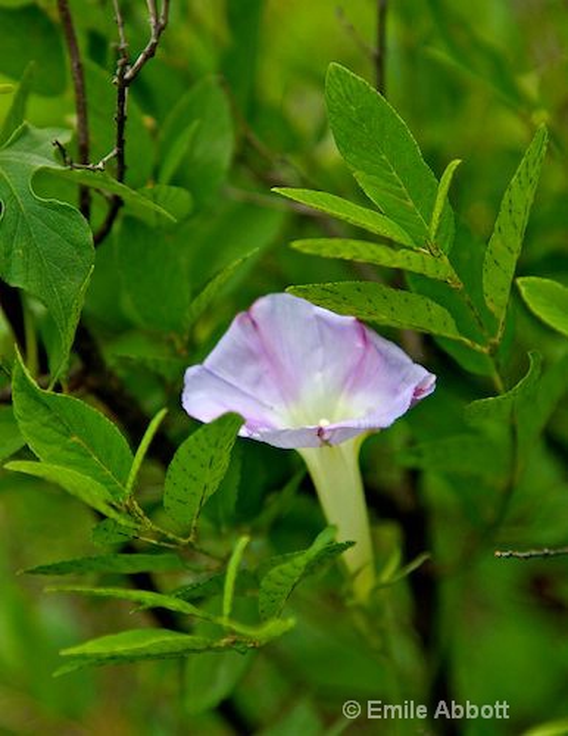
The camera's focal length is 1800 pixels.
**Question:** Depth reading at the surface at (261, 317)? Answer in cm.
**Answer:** 44.4

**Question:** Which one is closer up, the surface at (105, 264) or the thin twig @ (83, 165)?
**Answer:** thin twig @ (83, 165)

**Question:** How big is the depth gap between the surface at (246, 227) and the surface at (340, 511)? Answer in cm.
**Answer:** 7.0

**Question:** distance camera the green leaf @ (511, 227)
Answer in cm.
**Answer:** 39.2

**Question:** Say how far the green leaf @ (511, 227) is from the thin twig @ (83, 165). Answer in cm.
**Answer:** 9.7

